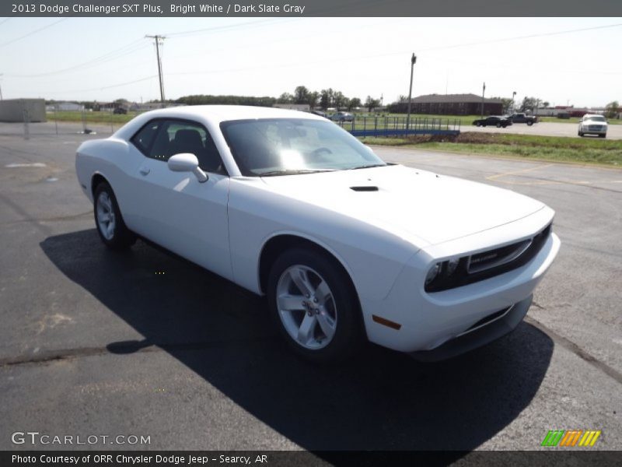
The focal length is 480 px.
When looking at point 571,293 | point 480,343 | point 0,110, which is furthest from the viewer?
point 0,110

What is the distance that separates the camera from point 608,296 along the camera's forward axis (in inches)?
170

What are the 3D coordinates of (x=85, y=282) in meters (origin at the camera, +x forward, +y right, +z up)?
(4.46, -2.11, -0.46)

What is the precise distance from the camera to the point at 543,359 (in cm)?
323

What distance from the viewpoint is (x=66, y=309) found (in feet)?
12.8

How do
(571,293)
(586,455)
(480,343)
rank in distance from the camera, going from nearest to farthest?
(586,455)
(480,343)
(571,293)

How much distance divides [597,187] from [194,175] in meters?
9.57

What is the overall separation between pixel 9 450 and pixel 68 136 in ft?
94.3

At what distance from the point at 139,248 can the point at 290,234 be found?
3.15m

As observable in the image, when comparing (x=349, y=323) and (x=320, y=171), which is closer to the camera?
(x=349, y=323)

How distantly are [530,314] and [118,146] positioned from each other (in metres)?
4.24

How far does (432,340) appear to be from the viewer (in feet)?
8.51

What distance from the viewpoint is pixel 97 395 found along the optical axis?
110 inches

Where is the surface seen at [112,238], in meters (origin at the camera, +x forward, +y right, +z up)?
(5.22, -2.18, -0.06)

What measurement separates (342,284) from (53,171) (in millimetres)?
11473

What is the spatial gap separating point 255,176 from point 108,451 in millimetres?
1948

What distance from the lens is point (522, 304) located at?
3.13 meters

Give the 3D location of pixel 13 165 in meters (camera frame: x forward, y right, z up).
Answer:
(13.09, -8.19, 1.87)

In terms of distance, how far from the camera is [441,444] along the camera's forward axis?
242 cm

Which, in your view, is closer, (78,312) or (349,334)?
(349,334)

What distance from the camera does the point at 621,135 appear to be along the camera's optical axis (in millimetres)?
35750

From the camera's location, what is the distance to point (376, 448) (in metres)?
2.38

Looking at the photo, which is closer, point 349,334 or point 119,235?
point 349,334
